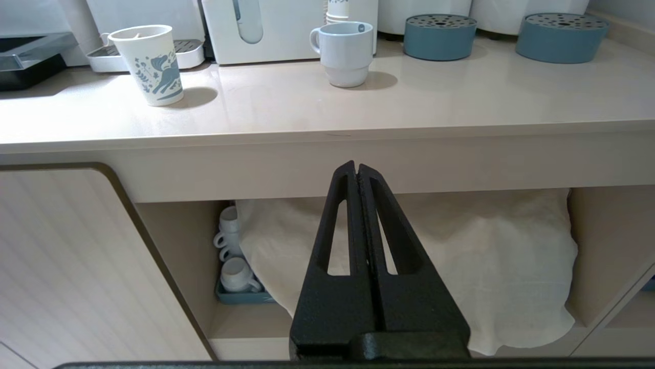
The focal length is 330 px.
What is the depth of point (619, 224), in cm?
60.7
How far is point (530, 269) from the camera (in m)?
0.691
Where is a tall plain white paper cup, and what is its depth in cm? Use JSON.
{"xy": [144, 41], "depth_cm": 40.0}
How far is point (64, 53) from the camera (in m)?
0.591
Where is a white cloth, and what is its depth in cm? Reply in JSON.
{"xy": [494, 234], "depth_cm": 65.4}
